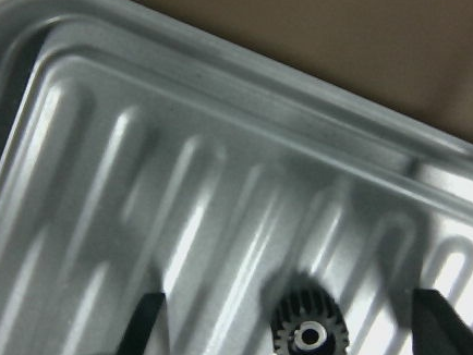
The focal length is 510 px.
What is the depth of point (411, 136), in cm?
14.3
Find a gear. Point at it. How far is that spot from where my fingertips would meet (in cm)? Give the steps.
Where the fingertips would meet: pixel (287, 312), depth ≈ 16.0 cm
Gear: pixel (310, 331), depth ≈ 14.5 cm
Ahead = object depth − fingertip depth = 14.5 − 16.0 = -1.5 cm
Right of the fingertips ≈ 0.5 cm
Down from the fingertips ≈ 0.0 cm
Total distance = √(ahead² + right² + down²) = √((-1.5)² + 0.5² + 0.0²) = 1.6 cm
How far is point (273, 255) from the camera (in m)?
0.150
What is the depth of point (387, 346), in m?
0.154
